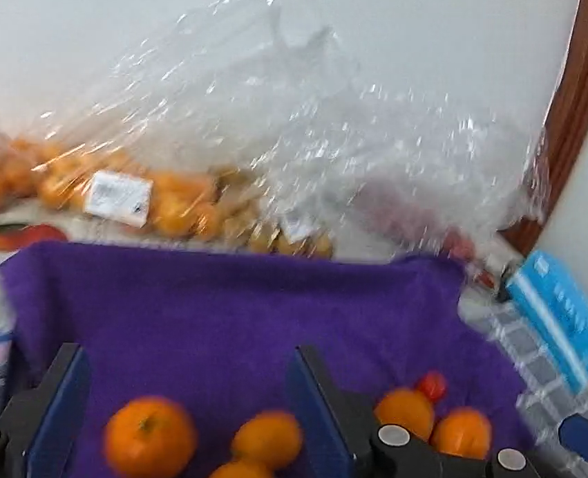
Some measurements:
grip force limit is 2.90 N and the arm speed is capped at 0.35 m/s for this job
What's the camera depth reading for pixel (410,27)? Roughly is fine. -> 446 millimeters
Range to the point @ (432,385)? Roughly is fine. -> 283 millimeters
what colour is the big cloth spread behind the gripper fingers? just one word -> purple
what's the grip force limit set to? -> 2.90 N
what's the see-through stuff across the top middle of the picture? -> it's clear, crinkly plastic bags.
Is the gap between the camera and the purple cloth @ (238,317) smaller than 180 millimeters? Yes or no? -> No
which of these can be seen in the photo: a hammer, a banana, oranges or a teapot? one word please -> oranges
